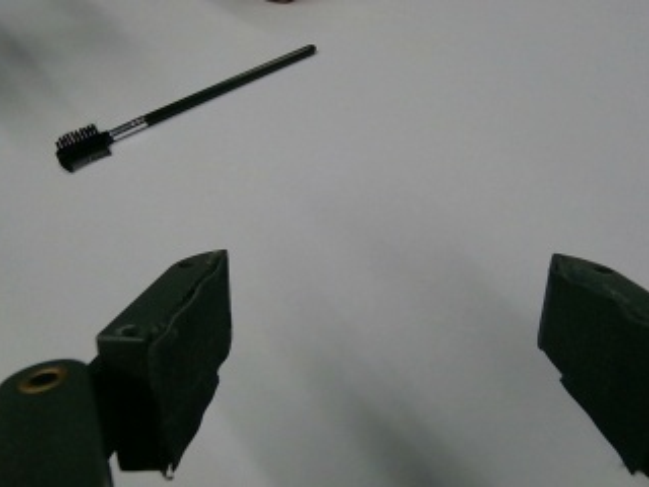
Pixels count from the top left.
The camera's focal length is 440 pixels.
The camera depth at the spot at (254,400) is 6 in.
Comparing how far the spot at (264,297) and the spot at (185,311) are from the camera, the nearer is the spot at (185,311).
From where the picture was taken, the spot at (364,339) is about 6 in away.
The camera is separated from the spot at (295,238) by 8 in.
Measured point to point, the spot at (364,339) and the spot at (295,238) are 2 in apart.
The z-distance from the camera to the spot at (599,92) is 9 in.
